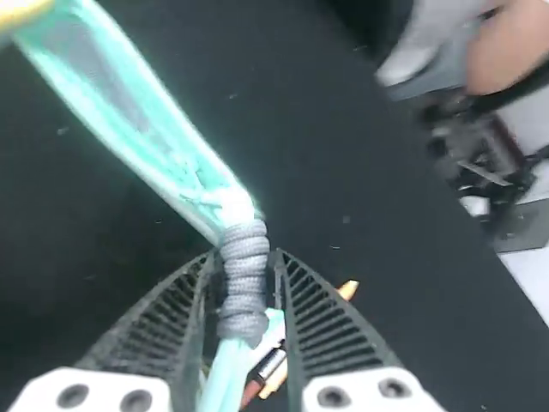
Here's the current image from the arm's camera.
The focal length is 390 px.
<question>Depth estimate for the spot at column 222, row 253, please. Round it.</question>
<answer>12 centimetres</answer>
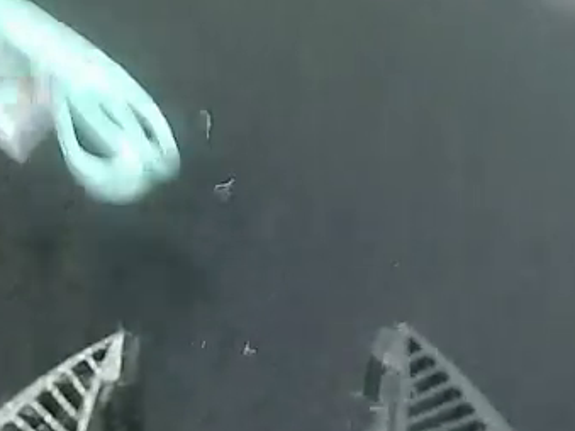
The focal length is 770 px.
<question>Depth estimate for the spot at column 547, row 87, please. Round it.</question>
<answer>40 centimetres</answer>
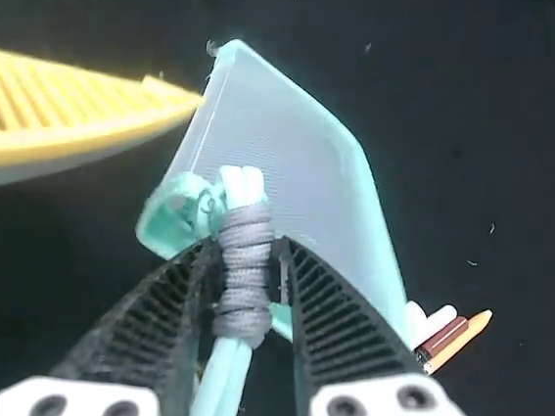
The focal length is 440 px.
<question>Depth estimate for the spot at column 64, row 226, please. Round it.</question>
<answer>29 centimetres</answer>
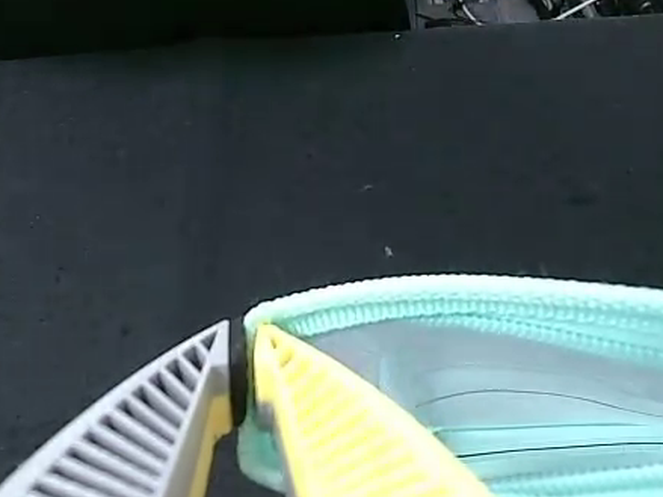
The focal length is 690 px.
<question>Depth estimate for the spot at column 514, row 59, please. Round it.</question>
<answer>41 centimetres</answer>
